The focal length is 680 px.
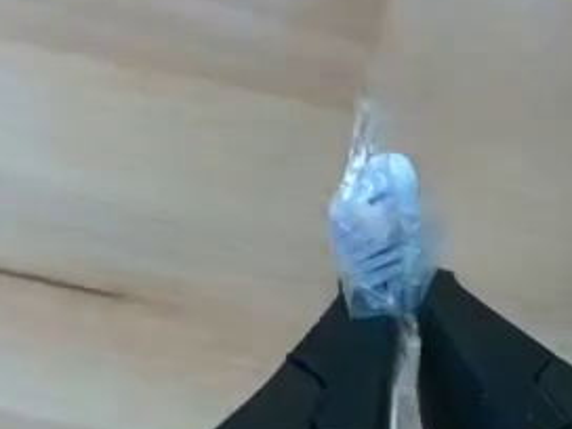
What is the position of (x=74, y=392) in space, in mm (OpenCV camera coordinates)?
(-50, 42, 169)

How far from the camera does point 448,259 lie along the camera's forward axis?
142 millimetres

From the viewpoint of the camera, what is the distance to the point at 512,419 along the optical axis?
61 mm

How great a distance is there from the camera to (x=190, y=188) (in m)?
0.141

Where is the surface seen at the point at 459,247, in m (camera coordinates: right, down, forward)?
(0.036, 0.007, 0.141)

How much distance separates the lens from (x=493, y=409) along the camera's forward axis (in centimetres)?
6.4

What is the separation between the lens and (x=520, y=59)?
0.122 metres

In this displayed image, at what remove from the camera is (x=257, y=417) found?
6.4cm

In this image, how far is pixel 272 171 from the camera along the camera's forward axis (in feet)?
0.451

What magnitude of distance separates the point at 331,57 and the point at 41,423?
0.116m

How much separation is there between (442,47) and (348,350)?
0.067 m

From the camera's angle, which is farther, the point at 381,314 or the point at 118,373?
the point at 118,373

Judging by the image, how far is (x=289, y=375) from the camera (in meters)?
0.073

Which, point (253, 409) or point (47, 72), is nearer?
point (253, 409)

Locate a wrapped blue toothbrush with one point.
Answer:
(375, 234)

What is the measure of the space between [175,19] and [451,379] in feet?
0.270

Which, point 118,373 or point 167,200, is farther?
point 118,373
